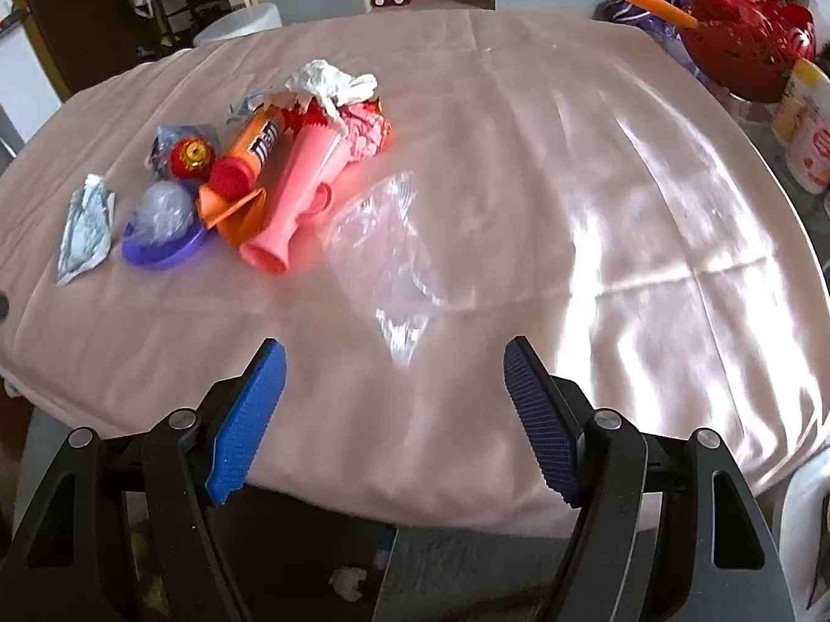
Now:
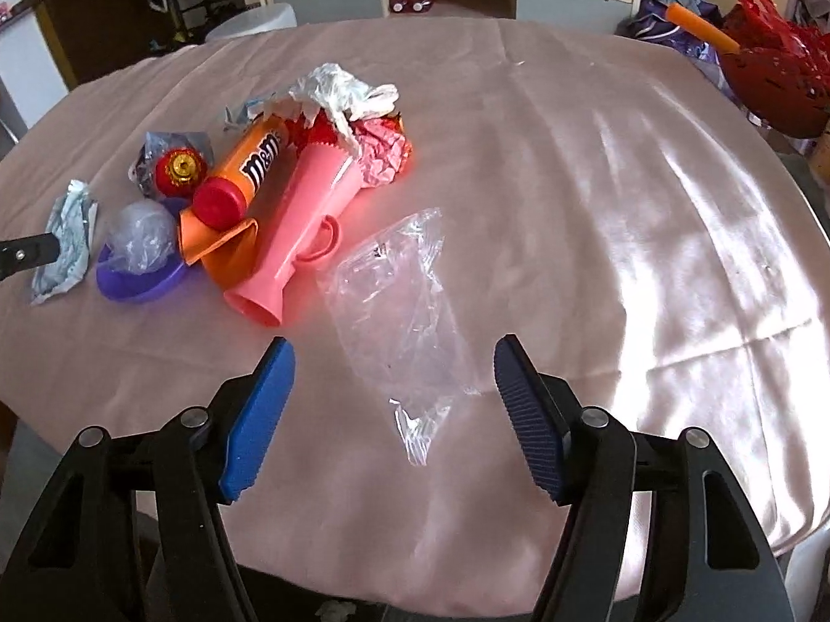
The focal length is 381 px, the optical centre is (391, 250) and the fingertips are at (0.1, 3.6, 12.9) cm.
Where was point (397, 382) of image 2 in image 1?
[382, 303]
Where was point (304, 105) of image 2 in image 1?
[299, 94]
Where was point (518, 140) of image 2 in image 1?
[483, 115]
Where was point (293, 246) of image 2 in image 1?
[295, 207]
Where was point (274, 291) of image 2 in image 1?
[281, 242]
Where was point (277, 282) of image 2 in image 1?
[284, 236]
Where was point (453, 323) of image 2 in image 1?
[427, 259]
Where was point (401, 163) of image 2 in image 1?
[381, 139]
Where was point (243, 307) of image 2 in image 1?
[255, 258]
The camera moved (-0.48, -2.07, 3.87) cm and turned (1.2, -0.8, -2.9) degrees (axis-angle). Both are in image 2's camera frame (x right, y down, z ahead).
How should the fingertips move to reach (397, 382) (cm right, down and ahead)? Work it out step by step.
In image 1: (382, 303)
Lens distortion: too large to triangulate
Estimated depth ≈ 14.1 cm
Right of the camera ≈ 0.2 cm
Down from the camera ≈ 5.1 cm
Offset = (right, down, depth) - fingertips = (0.2, 5.1, 14.1) - (0.1, 3.6, 12.9) = (0.1, 1.5, 1.2) cm
Between the fingers? maybe
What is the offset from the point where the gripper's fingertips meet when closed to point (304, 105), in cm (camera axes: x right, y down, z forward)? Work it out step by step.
In image 1: (299, 94)
Lens distortion: small
Corrected for the turn = (299, 94) rotated by (-1.2, 0.8, 2.9) degrees = (313, 99)
Parallax in x = 313 - 304 = 9 px, too small to triangulate
Estimated depth ≈ 18.5 cm
Right of the camera ≈ -4.5 cm
Down from the camera ≈ -7.6 cm
Offset = (right, down, depth) - fingertips = (-4.5, -7.6, 18.5) - (0.1, 3.6, 12.9) = (-4.6, -11.2, 5.6) cm
Between the fingers? no
